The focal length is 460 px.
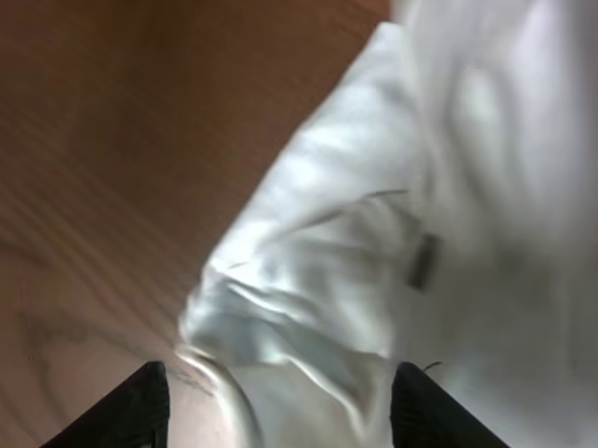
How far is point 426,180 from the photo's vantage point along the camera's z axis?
0.19 m

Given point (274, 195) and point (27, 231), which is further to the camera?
point (27, 231)

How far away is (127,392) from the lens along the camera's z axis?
76 millimetres

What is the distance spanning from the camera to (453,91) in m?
0.19

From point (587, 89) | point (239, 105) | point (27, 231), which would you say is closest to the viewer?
point (587, 89)

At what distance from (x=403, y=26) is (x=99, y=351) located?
204mm

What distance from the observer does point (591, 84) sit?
0.18 metres

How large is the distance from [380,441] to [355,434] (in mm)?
10

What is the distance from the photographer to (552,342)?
17.5 cm

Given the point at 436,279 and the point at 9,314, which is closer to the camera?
the point at 436,279

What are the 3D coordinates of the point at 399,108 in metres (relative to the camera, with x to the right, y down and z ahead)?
(0.040, -0.047, 0.188)

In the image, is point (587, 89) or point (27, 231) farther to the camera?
point (27, 231)

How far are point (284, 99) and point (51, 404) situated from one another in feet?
0.62

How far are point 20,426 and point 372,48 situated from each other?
0.25m

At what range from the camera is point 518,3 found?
0.610 ft

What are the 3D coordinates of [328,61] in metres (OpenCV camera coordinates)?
(0.013, -0.071, 0.201)

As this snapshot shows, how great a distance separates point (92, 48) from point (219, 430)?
0.20 meters

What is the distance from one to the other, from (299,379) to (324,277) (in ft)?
0.15

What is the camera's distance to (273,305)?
7.53 inches

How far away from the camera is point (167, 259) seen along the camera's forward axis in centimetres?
21.4

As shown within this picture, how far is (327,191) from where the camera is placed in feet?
0.63

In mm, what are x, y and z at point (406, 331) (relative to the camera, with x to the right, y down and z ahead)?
(42, 43, 183)

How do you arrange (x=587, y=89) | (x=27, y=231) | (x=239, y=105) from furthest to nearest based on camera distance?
(x=27, y=231), (x=239, y=105), (x=587, y=89)
